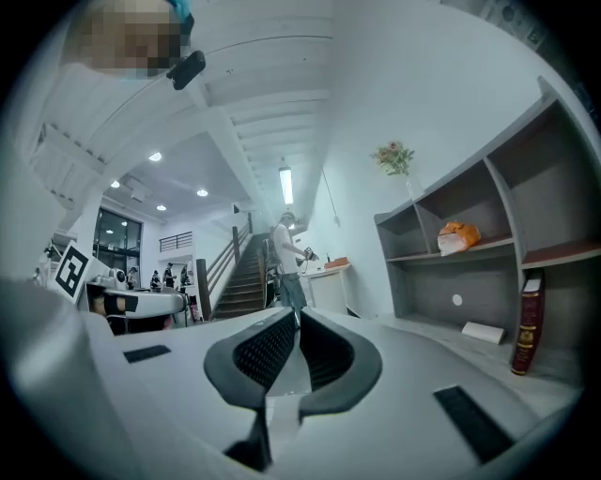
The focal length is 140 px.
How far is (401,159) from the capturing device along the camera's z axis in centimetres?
48.9

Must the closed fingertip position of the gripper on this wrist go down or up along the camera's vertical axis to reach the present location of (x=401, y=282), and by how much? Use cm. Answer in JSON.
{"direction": "down", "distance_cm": 20.3}

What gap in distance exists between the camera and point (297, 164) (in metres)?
2.430

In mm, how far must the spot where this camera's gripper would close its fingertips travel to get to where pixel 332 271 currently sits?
1187

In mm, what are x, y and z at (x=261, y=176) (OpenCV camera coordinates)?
(-751, -1200, 2581)

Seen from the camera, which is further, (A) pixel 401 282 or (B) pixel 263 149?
(B) pixel 263 149

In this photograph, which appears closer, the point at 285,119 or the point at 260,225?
the point at 285,119

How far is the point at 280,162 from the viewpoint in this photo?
231.6cm

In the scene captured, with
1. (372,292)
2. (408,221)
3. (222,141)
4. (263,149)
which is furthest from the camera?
(263,149)

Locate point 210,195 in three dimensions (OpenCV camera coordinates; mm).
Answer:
(-2051, -987, 2877)

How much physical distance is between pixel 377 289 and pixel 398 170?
0.959 metres

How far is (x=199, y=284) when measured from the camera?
2471 millimetres

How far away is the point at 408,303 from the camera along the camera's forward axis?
670 mm

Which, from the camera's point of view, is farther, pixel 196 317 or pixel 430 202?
pixel 196 317

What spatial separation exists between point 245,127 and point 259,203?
1856 mm

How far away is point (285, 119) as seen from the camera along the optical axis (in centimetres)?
151.4

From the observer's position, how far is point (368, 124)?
0.755m

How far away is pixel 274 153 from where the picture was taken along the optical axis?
2.079 metres

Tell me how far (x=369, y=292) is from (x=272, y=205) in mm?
3280

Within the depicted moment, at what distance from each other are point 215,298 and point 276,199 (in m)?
2.820

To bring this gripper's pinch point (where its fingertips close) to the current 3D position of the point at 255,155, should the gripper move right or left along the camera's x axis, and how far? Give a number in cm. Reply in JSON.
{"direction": "left", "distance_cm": 70.0}

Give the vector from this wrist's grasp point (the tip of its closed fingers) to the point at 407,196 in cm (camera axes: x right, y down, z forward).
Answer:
(57.2, -27.5, 52.5)

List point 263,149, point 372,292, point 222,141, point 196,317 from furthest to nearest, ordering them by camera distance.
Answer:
point 196,317 → point 263,149 → point 222,141 → point 372,292

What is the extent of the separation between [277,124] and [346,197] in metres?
1.340

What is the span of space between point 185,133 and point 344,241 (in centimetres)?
233.6

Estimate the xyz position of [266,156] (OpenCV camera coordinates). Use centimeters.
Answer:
(-55.5, -134.8, 209.9)

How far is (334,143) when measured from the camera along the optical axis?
1385 mm
